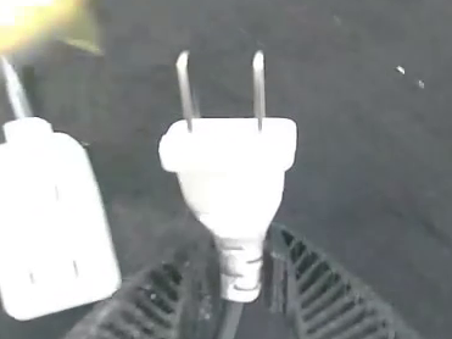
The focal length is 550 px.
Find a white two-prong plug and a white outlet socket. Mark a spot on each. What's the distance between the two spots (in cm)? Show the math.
White two-prong plug: at (228, 164), depth ≈ 10.5 cm
White outlet socket: at (45, 226), depth ≈ 15.8 cm
Offset in the image plane ≈ 5.9 cm
Depth offset = 15.8 − 10.5 = 5.3 cm
Total distance = √(offset in the image plane² + depth offset²) = √(5.9² + 5.3²) = 7.9 cm
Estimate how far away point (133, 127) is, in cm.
18.3
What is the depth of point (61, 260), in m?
0.158
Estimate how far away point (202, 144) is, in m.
0.106
